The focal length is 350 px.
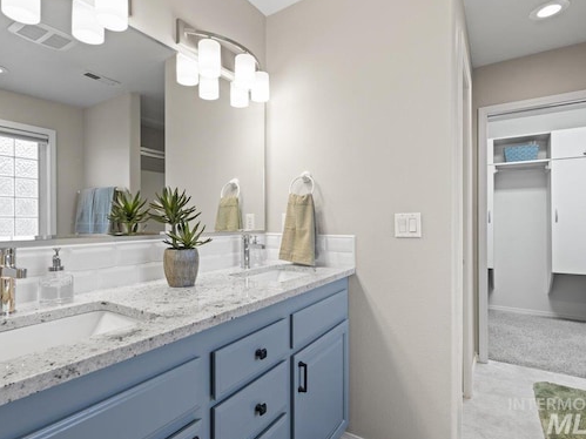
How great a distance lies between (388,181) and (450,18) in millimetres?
769

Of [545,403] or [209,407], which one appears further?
[545,403]

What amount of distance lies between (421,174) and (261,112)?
1022 millimetres

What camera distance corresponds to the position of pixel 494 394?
7.84 ft

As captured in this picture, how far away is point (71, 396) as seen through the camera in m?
0.63

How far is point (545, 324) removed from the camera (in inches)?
155

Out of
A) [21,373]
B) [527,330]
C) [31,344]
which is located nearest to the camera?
[21,373]

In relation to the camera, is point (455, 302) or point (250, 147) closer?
point (455, 302)

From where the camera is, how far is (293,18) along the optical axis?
2.10 meters

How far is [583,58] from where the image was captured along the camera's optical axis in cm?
268

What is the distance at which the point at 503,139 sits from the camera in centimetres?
426

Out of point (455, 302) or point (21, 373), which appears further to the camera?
point (455, 302)

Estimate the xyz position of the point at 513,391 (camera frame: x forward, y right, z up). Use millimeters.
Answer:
(2438, 1486, -1161)

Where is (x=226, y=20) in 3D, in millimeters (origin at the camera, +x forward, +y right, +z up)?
(1904, -371, 1094)

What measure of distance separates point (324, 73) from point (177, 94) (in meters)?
0.82

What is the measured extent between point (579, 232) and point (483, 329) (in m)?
1.96

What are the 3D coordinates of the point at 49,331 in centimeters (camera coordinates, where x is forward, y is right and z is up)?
(97, -70, -32)

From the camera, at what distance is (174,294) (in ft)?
3.98

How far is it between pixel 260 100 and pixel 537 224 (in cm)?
389

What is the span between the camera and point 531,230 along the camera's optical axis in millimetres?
4322

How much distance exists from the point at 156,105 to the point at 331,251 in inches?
44.3

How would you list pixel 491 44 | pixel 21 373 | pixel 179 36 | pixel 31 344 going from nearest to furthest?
pixel 21 373 → pixel 31 344 → pixel 179 36 → pixel 491 44

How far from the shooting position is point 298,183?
205 centimetres
